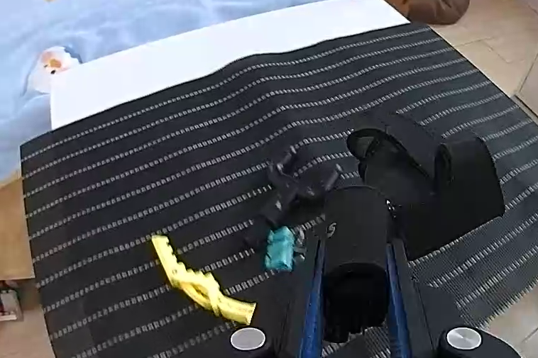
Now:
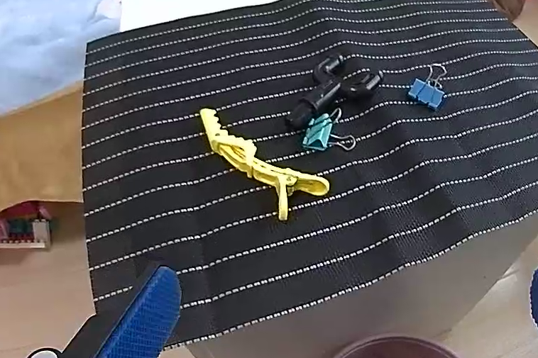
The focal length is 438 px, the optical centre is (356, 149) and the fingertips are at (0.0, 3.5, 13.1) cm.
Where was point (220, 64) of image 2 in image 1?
[167, 165]
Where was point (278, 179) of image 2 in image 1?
[247, 318]
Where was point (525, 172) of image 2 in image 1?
[501, 256]
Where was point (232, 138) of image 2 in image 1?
[191, 274]
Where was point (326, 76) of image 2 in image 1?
[280, 177]
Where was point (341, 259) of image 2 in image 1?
out of view
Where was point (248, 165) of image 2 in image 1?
[214, 304]
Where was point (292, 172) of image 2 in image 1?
[259, 307]
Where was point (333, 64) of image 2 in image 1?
[285, 158]
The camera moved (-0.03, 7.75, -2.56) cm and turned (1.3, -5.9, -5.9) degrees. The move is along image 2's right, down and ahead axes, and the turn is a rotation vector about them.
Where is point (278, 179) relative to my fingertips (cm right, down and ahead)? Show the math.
Match in image 1: (247, 318)
Lens distortion: too large to triangulate
Estimated depth ≈ 25.7 cm
Right of the camera = (x - centre x) * depth / focal length = (278 - 356) * 25.7 / 438 = -4.6 cm
Down from the camera = (y - centre y) * depth / focal length = (179 - 149) * 25.7 / 438 = 1.8 cm
Offset = (right, down, depth) - fingertips = (-4.6, 1.8, 25.7) - (0.0, 3.5, 13.1) = (-4.6, -1.7, 12.6) cm
Would the fingertips close on that exact spot? no
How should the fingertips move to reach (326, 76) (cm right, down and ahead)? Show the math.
Match in image 1: (280, 177)
Lens distortion: small
Without the rotation = (280, 177) rotated by (-1.3, 5.9, 5.9) degrees = (323, 181)
Shift in y = 181 - 76 = 105 px
Pixels from centre = 181 - 149 = 32 px
Depth = (focal length * move down - pixels from centre * move ahead) / shift = (438 * 7.75 - 32 * (-2.56)) / 105 = (3394.5 - (-81.92)) / 105 = 3476.42 / 105 = 33.1 cm
Right of the camera = (x - centre x) * depth / focal length = (326 - 356) * 33.1 / 438 = -2.3 cm
Down from the camera = (y - centre y) * depth / focal length = (76 - 149) * 33.1 / 438 = -5.5 cm
Offset = (right, down, depth) - fingertips = (-2.3, -5.5, 33.1) - (0.0, 3.5, 13.1) = (-2.3, -9.0, 20.0) cm
Would the fingertips close on that exact spot? no
